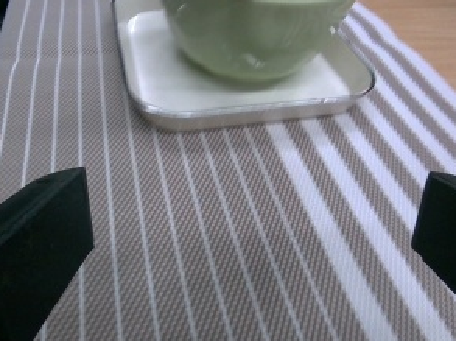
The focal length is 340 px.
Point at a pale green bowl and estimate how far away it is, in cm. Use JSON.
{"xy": [251, 36], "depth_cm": 16.8}
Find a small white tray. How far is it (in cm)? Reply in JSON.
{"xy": [185, 98], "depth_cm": 20.2}
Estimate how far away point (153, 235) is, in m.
0.146
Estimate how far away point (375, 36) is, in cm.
28.1
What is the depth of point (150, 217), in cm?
15.2
